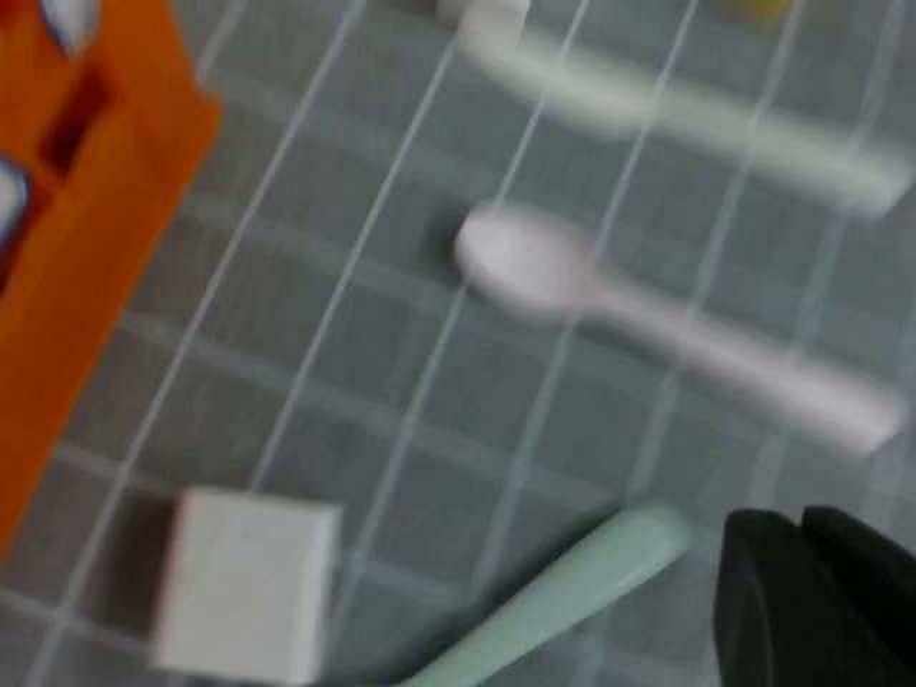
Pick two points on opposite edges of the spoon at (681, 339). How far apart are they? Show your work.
Real span ≈ 17.4 cm
Edge pixels: (463, 229), (884, 443)
Apparent span = √((884 − 463)² + (443 − 229)²) = 472 px
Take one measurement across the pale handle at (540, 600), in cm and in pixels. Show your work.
Real span ≈ 1.8 cm
Edge pixels: (530, 584), (561, 630)
Apparent span = √((561 − 530)² + (630 − 584)²) = 55 px
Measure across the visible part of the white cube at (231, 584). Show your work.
Real span ≈ 4.9 cm
Edge pixels: (163, 575), (326, 598)
Apparent span = √((326 − 163)² + (598 − 575)²) = 165 px
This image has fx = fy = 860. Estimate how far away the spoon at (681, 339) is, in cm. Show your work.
Depth = focal length × real span / apparent span = 860 × 17.4 / 472 = 31.7 cm
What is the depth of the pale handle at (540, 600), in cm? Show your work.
Depth = focal length × real span / apparent span = 860 × 1.8 / 55 = 28.1 cm
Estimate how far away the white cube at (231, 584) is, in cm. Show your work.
Depth = focal length × real span / apparent span = 860 × 4.9 / 165 = 25.5 cm
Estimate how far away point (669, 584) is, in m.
0.297
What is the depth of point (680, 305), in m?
0.329
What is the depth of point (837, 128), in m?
0.360
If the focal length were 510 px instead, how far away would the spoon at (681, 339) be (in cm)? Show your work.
Depth = focal length × real span / apparent span = 510 × 17.4 / 472 = 18.8 cm
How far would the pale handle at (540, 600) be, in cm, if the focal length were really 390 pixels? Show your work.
Depth = focal length × real span / apparent span = 390 × 1.8 / 55 = 12.8 cm
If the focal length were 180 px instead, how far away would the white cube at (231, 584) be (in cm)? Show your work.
Depth = focal length × real span / apparent span = 180 × 4.9 / 165 = 5.3 cm
